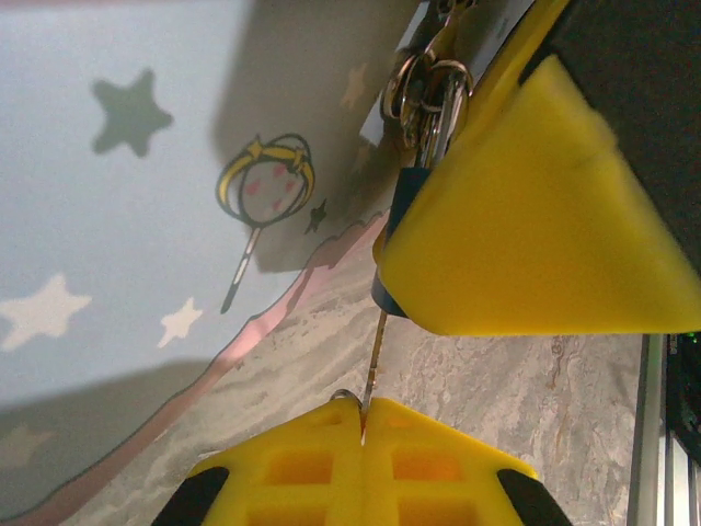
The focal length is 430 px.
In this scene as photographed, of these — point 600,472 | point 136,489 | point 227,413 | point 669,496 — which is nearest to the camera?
point 136,489

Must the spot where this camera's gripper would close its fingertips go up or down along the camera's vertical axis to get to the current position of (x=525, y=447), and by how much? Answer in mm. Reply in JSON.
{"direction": "down", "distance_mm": 54}

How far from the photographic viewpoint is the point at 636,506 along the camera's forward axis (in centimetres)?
25.1

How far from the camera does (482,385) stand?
0.205 meters

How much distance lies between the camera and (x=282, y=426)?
77mm

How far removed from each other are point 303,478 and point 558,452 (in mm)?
197

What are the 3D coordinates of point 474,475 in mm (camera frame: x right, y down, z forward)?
(17, 31, 62)

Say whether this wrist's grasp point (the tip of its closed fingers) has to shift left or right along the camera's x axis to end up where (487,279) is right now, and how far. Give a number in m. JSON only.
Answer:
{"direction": "right", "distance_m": 0.018}

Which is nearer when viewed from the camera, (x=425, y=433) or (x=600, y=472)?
(x=425, y=433)

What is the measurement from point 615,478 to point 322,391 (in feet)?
0.664

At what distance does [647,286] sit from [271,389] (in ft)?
0.378

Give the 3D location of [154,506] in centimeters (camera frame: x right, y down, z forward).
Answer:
(-5.1, 6.2, 10.8)

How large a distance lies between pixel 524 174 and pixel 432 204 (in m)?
0.015

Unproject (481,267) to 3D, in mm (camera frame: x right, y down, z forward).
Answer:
(18, 1, 62)

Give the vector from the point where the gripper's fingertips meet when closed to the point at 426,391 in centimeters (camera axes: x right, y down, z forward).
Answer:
(2.9, 1.9, 8.9)

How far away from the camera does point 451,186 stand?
5.8cm

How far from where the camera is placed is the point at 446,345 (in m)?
0.201

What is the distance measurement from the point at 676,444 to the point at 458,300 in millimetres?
354

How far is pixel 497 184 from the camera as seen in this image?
0.053 m

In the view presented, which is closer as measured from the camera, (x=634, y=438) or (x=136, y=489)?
(x=136, y=489)

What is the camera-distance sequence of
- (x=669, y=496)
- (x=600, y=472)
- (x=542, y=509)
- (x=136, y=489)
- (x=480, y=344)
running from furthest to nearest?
(x=669, y=496)
(x=600, y=472)
(x=480, y=344)
(x=136, y=489)
(x=542, y=509)

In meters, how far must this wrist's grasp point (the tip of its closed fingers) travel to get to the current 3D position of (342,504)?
0.037

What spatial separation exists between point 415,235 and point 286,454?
0.042 m

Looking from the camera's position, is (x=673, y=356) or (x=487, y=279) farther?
(x=673, y=356)

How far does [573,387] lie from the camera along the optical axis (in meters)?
0.255

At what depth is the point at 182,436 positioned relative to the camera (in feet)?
0.388

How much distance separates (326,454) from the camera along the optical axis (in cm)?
7.0
